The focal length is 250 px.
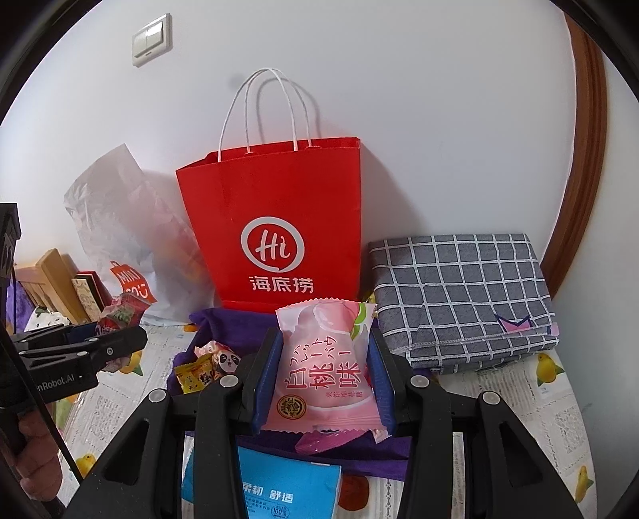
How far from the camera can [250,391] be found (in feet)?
0.236

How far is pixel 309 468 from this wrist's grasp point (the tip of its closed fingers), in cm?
15.4

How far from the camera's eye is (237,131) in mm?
310

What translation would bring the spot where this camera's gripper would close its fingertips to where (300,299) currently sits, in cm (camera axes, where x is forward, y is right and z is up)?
(22.7, -3.7, -0.4)

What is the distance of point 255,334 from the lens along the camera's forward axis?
0.370 m

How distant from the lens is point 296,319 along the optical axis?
11.7cm

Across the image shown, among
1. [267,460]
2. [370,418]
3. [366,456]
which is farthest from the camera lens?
[366,456]

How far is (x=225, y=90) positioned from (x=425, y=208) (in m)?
0.371

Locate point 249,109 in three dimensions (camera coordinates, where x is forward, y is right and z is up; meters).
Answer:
(0.290, -0.111, 0.236)

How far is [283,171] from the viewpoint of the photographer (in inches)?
9.70

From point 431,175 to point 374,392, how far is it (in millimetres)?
355

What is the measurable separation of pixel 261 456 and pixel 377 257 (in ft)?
1.089

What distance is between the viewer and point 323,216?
10.91 inches

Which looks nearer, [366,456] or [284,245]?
[366,456]

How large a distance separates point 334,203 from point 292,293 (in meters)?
0.148

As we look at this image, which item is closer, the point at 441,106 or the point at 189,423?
the point at 189,423

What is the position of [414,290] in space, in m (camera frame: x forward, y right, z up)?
(0.355, 0.135, -0.028)

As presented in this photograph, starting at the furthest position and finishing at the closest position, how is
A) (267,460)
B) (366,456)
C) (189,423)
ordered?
(366,456) → (267,460) → (189,423)

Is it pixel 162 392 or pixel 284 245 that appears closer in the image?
pixel 162 392

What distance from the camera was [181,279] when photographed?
1.123 feet

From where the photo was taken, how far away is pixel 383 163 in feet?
1.114

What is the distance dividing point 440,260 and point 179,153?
0.481 metres

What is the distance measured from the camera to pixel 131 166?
25.1cm

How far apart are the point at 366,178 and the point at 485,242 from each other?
246 mm

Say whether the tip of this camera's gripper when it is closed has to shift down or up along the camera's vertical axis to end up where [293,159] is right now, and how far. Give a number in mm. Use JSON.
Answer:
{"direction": "up", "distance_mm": 155}

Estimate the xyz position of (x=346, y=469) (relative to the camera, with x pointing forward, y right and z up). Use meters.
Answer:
(0.192, 0.022, -0.203)

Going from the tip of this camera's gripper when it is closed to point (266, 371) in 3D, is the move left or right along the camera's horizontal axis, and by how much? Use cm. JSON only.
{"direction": "left", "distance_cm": 2.3}
